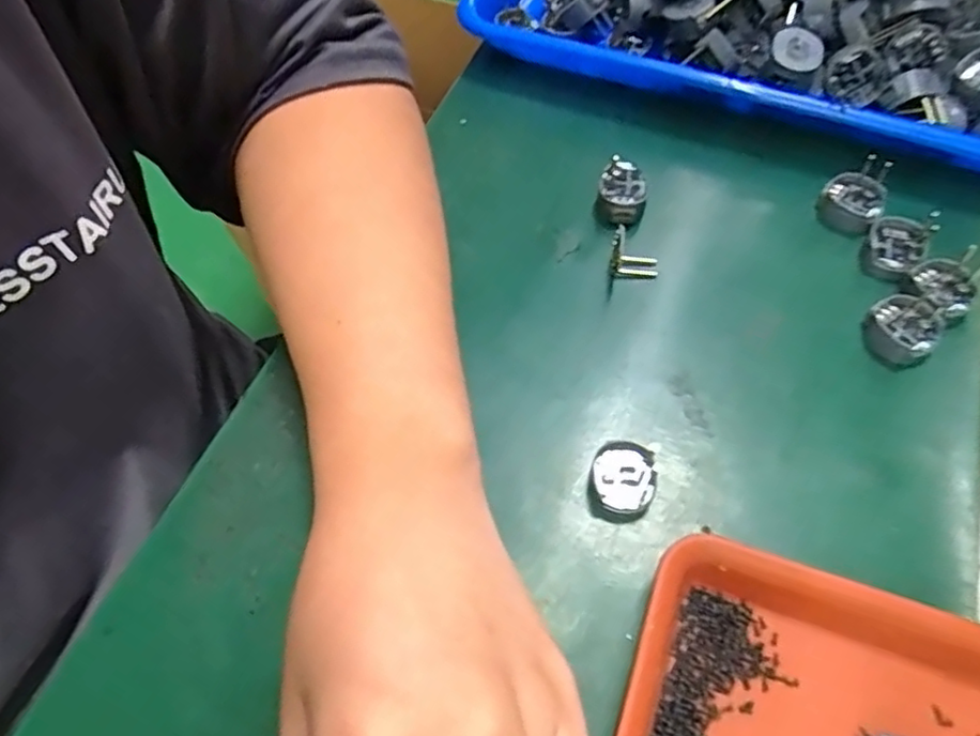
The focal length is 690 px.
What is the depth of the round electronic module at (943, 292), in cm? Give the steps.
Edge pixels: (913, 269), (969, 311)
True size ~ 3.1 cm
Size in pixels = sqrt((969 - 913)**2 + (311 - 269)**2) = 70 px
Distance from the camera = focal length * true size / size in pixels = 690 * 3.1 / 70 = 30.6 cm
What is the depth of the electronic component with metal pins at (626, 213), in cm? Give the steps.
Edge pixels: (614, 154), (632, 279)
True size ~ 6.3 cm
Size in pixels = sqrt((632 - 614)**2 + (279 - 154)**2) = 126 px
Distance from the camera = focal length * true size / size in pixels = 690 * 6.3 / 126 = 34.5 cm
